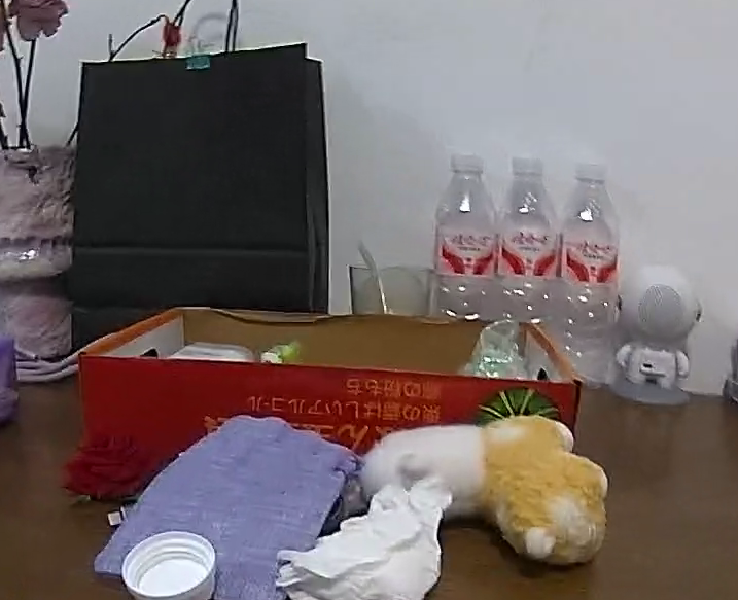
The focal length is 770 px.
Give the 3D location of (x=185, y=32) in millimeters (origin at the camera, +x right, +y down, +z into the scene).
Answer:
(-194, -310, 817)

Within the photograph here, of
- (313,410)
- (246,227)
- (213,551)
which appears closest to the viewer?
(213,551)

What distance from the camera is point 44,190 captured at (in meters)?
0.76

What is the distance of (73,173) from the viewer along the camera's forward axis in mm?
796

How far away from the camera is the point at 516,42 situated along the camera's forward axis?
768 millimetres

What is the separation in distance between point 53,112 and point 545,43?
57.2 centimetres

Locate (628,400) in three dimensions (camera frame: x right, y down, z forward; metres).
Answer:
(0.255, 0.089, 0.713)

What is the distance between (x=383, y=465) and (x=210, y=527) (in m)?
0.10

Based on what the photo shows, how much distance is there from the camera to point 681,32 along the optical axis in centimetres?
73.6

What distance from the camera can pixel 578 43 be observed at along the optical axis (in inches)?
29.79

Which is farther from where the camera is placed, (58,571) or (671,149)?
(671,149)

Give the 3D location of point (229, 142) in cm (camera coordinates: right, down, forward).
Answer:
(-13.0, -15.4, 72.3)

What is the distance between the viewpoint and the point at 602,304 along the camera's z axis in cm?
73.8

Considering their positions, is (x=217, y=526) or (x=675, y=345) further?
(x=675, y=345)

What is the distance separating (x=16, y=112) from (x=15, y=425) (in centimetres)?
41.0

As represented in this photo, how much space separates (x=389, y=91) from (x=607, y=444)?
0.43 meters

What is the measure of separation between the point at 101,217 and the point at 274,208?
0.596 feet

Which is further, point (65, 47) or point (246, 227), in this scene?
point (65, 47)

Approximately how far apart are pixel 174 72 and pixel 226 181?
129 millimetres

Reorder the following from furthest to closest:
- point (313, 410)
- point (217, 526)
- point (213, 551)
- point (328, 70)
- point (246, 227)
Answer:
point (328, 70), point (246, 227), point (313, 410), point (217, 526), point (213, 551)

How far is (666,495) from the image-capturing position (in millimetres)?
471

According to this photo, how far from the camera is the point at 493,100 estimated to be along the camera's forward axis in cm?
78.0

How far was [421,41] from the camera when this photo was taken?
785 millimetres
